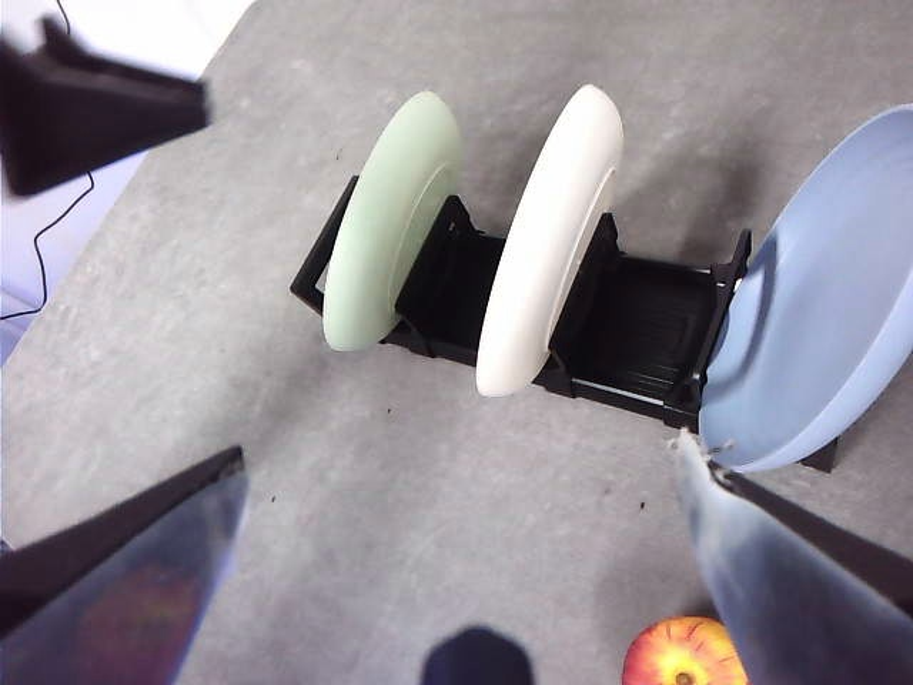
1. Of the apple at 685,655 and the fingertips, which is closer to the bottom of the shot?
the apple at 685,655
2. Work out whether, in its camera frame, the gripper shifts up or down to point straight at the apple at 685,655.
down
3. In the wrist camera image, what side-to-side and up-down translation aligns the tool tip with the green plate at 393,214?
0.046 m to the left and 0.001 m up
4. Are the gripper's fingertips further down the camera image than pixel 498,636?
no
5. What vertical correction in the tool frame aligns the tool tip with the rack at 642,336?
0.091 m down
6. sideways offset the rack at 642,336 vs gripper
0.126 m to the right
